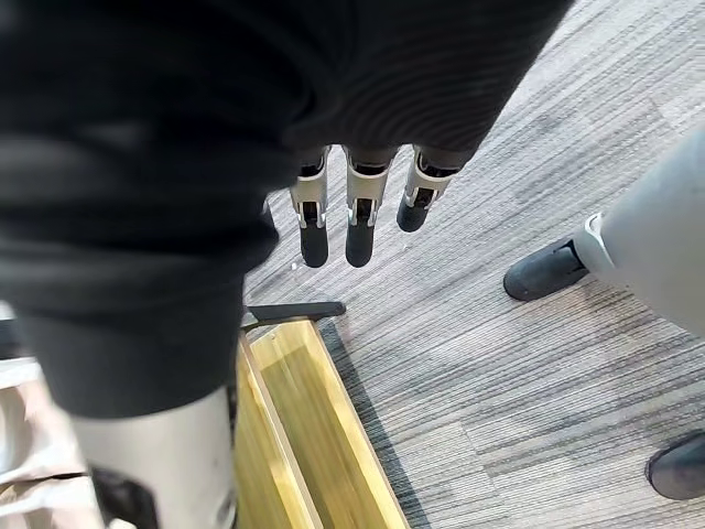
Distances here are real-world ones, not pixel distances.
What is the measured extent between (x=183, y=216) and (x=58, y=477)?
346mm

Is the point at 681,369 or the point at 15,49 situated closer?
the point at 15,49

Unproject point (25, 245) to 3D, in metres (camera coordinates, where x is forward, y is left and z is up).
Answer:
(0.041, 0.039, 0.004)

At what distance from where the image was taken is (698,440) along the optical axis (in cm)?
40.8

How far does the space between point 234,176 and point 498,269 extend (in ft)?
1.805

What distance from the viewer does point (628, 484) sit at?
0.451m

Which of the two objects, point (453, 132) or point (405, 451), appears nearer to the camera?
point (453, 132)

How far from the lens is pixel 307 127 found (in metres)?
0.065

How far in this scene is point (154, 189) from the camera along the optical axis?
1.67 inches

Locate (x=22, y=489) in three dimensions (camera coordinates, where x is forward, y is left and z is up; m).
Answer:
(0.280, 0.279, -0.186)

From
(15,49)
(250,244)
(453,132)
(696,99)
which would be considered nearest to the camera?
(15,49)

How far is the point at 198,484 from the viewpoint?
0.061m

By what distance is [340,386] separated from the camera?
571mm

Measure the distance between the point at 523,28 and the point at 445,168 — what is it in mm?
66

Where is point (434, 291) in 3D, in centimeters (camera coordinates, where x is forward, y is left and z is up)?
(58.1, -16.0, -2.6)

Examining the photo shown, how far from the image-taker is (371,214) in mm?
161

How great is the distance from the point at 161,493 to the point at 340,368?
0.639 metres

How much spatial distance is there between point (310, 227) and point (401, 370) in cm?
51.1

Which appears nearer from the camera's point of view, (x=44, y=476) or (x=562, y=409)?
(x=44, y=476)

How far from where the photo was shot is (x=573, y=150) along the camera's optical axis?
1.579 ft

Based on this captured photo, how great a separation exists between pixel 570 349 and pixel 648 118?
1.091 feet

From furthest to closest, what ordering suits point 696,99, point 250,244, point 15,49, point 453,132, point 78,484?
1. point 696,99
2. point 78,484
3. point 453,132
4. point 250,244
5. point 15,49

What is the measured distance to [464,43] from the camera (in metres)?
0.054
